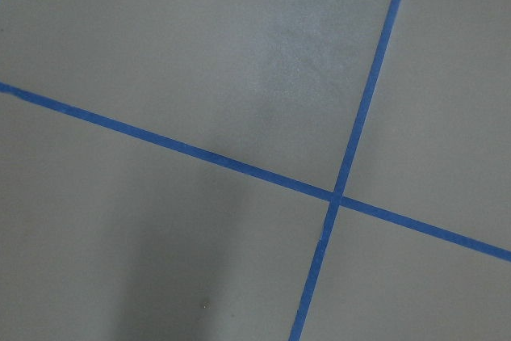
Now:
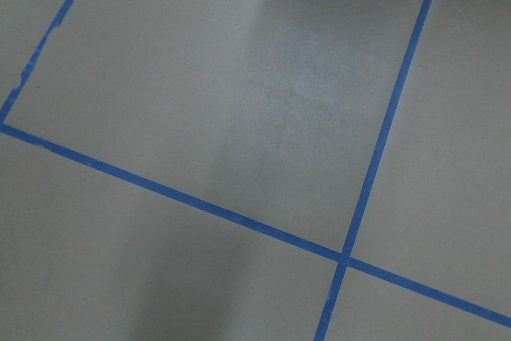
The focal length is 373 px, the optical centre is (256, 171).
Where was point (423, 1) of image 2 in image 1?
out of view
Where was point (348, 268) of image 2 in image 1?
[340, 208]
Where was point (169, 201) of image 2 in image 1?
[150, 146]
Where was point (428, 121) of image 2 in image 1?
[423, 50]
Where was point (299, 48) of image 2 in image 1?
out of view
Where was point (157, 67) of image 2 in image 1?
[128, 3]
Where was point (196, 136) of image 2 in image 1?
[175, 76]
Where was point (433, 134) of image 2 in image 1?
[429, 64]
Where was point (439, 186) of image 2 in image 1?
[436, 118]
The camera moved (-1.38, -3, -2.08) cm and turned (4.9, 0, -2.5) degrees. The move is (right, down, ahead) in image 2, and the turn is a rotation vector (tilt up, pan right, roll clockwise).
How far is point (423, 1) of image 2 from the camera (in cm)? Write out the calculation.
Match in image 1: out of view, so can't triangulate
Depth by eye ≈ 46.7 cm
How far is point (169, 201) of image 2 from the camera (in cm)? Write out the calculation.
Match in image 1: (150, 146)
Lens distortion: small
With the camera's turn undone = (150, 146) rotated by (-4.9, 0, 2.5) degrees = (151, 173)
Disparity in y = 173 - 201 = -28 px
Pixels from centre = 173 - 171 = 2 px
Depth = (focal length × move down - pixels from centre × move ahead) / disparity = (373 × (-3) - 2 × (-2.08)) / (-28) = (-1119 - (-4.16)) / (-28) = -1114.84 / (-28) = 39.8 cm
